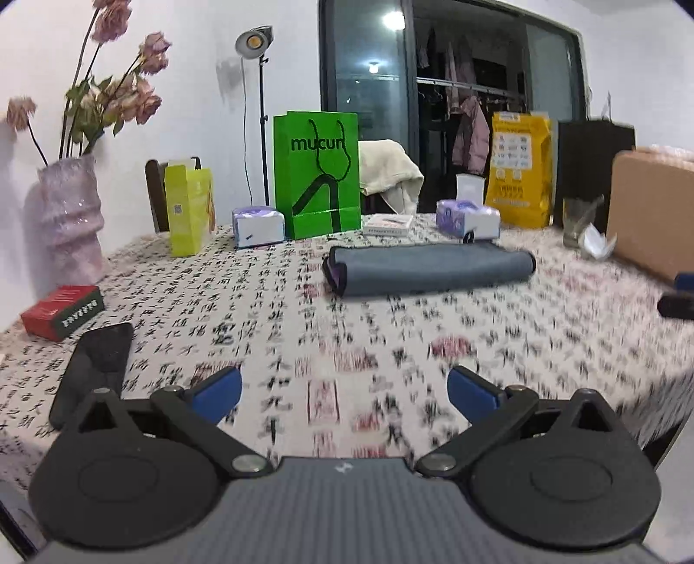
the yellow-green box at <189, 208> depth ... 55.1 cm
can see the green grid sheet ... No
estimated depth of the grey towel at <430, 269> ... 39.7 cm
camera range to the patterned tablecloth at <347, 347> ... 29.1 cm
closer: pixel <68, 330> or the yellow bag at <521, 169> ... Pixel <68, 330>
